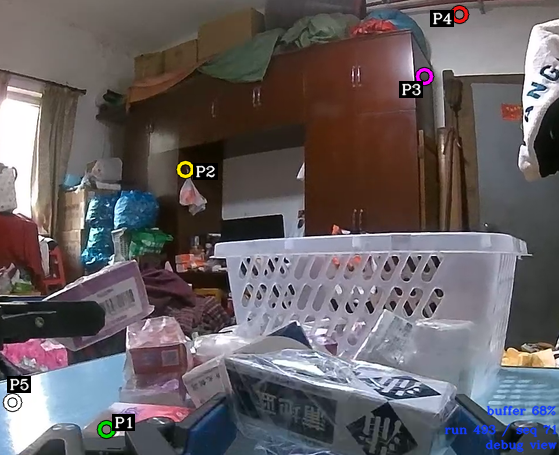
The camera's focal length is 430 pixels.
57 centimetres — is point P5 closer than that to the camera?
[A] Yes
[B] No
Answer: A
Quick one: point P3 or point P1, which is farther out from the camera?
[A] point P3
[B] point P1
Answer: A
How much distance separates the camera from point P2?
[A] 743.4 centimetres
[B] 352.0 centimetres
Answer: B
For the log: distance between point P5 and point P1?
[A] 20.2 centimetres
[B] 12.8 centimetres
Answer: A
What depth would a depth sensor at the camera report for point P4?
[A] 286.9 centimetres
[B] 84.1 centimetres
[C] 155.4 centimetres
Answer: A
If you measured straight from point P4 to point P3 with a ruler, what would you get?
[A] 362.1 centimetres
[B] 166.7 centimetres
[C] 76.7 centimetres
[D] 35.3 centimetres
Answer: C
